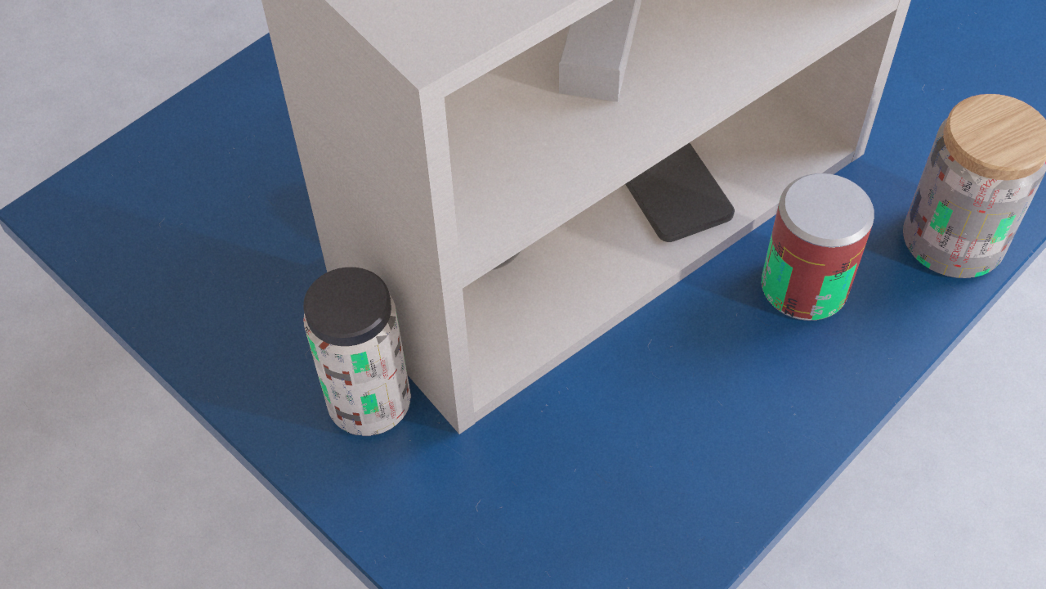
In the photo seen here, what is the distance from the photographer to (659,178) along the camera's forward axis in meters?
1.123

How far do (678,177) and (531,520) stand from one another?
1.136 feet

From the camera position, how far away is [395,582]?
93.5 centimetres

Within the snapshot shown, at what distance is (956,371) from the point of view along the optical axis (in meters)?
1.768

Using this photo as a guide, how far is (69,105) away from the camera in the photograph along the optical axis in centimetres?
208.9

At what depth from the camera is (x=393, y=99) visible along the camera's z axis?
2.390ft

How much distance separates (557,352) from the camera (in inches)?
40.55

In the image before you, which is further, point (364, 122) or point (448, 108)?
point (448, 108)

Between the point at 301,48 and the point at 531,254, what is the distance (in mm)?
336

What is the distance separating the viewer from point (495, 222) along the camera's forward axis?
0.872 meters

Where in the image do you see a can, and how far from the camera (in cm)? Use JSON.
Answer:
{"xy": [816, 245], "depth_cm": 97.7}

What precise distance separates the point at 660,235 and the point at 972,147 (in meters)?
0.261

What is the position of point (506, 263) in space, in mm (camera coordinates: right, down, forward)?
(-14, -26, 1054)

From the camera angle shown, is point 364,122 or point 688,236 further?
point 688,236

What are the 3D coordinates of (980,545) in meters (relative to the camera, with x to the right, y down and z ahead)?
(0.585, 0.320, 1.619)

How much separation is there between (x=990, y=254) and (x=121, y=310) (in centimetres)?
73.4

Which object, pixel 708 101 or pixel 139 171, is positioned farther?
pixel 139 171

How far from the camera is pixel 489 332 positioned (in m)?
1.042
